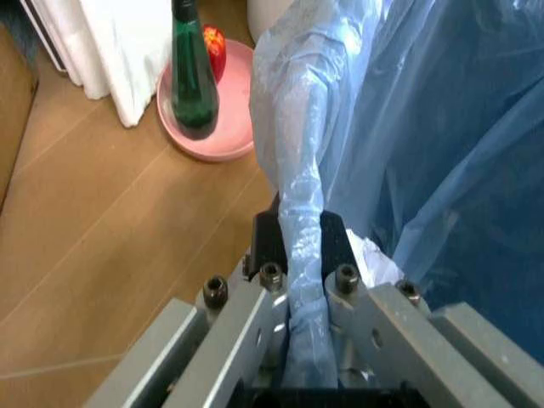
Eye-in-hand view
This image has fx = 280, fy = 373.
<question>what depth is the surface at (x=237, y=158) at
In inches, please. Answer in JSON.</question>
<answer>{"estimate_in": 18.6}</answer>
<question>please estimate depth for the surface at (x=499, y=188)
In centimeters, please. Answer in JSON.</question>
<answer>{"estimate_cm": 19.9}</answer>
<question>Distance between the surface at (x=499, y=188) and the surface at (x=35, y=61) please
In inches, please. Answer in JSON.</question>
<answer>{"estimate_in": 26.7}</answer>
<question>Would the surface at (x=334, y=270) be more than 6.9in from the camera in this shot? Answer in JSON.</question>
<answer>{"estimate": false}</answer>
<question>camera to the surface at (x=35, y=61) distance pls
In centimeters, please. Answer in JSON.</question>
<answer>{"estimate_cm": 48.4}</answer>
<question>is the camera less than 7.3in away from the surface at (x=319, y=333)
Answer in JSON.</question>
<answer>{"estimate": true}</answer>
